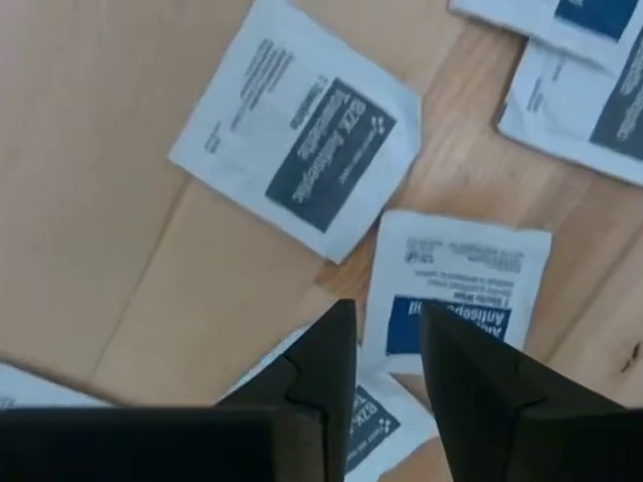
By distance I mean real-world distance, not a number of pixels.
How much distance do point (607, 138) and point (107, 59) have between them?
0.441 feet

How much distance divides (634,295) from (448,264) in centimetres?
6.0

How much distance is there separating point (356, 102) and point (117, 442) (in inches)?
3.87

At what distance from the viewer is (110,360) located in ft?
0.44

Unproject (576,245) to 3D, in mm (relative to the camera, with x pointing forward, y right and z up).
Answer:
(123, 75, -1)

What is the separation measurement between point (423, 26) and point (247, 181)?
6.2 cm

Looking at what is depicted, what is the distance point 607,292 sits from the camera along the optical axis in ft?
0.42

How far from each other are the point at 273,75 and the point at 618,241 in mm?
109

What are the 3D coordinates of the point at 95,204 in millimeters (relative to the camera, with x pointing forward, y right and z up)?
(122, -61, 10)

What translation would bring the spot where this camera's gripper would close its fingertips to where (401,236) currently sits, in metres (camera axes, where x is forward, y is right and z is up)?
(0.014, 0.006, 0.020)

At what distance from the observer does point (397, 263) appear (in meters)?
0.12

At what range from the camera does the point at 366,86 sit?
11.4cm

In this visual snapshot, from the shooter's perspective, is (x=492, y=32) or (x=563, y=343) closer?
(x=492, y=32)

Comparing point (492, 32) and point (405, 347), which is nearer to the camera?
point (492, 32)

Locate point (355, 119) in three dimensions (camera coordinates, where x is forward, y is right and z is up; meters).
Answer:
(0.116, 0.009, 0.032)

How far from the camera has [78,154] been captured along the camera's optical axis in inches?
4.70

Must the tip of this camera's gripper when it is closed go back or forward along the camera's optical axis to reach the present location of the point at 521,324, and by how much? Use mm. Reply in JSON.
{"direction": "forward", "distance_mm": 21}

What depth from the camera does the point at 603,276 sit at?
125 millimetres

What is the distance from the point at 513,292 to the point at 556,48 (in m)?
0.07

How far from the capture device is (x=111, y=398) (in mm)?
136

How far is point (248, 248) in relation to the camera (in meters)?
0.12

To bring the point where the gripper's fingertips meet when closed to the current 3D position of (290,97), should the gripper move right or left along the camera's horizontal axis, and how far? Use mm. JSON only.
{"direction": "left", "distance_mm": 25}

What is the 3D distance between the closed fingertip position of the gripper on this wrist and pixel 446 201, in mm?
37

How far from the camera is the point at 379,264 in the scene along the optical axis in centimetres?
12.5
